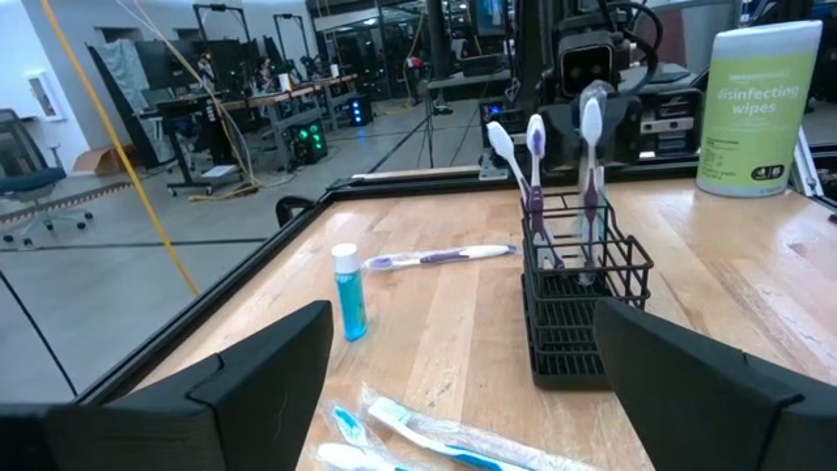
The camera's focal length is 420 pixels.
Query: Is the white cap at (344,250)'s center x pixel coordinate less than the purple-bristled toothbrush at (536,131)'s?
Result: Yes
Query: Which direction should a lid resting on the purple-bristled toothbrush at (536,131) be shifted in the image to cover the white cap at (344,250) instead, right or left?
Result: Left
